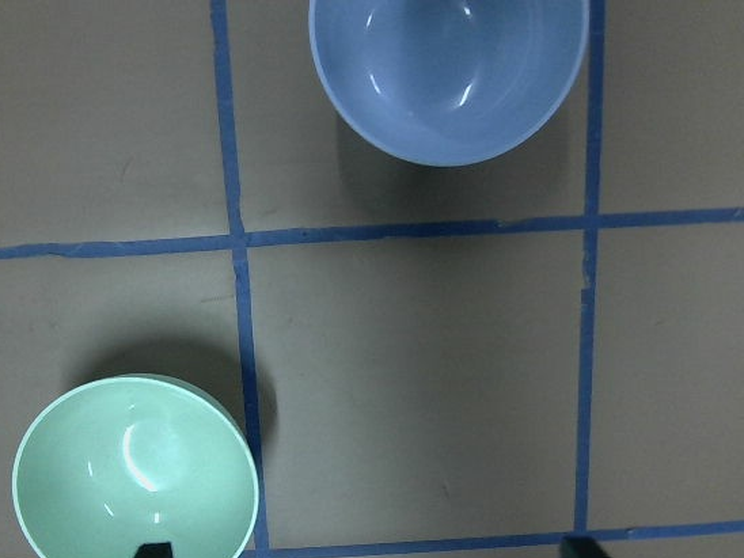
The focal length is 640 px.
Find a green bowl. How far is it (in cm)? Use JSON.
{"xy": [133, 460], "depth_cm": 45.8}
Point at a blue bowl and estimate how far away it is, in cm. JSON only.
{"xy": [447, 82], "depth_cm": 40.3}
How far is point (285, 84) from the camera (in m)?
0.412
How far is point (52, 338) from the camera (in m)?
0.450
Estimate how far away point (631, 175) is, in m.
0.430
